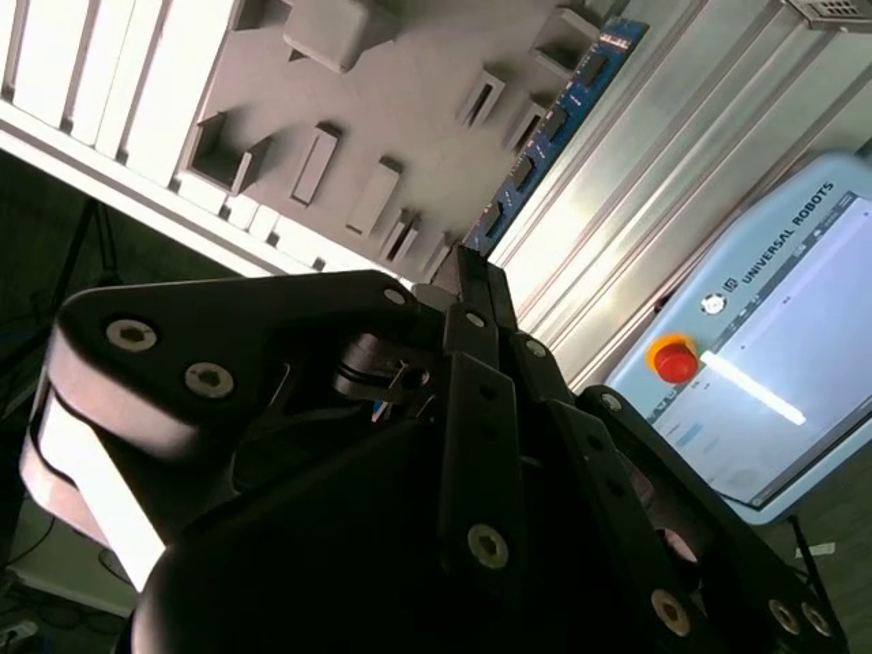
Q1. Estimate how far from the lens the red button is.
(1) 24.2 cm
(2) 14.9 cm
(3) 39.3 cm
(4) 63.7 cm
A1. (3)

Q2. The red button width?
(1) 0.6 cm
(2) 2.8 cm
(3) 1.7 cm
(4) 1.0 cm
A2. (2)

